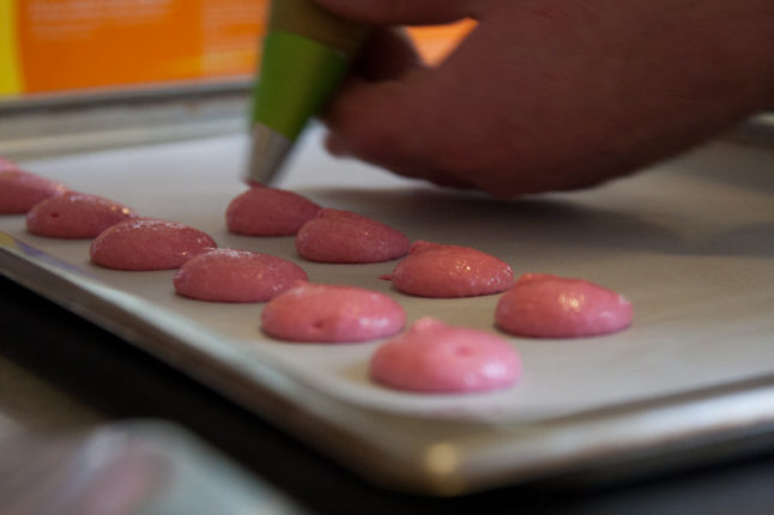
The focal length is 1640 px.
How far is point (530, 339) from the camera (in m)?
0.454
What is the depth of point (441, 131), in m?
0.576
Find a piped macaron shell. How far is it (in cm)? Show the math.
Location: (446, 359)
Edge pixels: (370, 359), (520, 361)
Size in pixels = √((520 − 370)² + (361 − 359)²) = 150 px
Real size ≈ 3.8 cm
Depth = focal length × real size ÷ size in pixels = 1640 × 3.8 ÷ 150 = 41.5 cm
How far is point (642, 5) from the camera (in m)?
0.530
